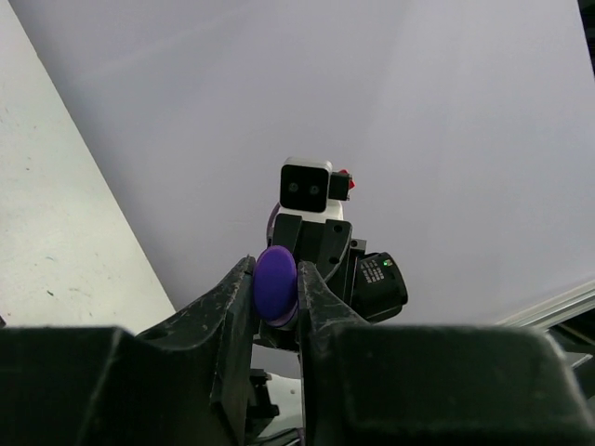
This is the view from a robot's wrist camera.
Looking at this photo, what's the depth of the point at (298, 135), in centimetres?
Close to 69.2 cm.
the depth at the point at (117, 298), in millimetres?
513 mm.
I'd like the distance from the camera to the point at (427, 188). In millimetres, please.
Roughly 726 mm.
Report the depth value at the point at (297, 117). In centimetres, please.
Looks like 68.6 cm.
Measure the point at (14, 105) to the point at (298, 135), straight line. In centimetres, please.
The distance is about 43.7 cm.
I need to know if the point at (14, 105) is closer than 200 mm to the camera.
No.
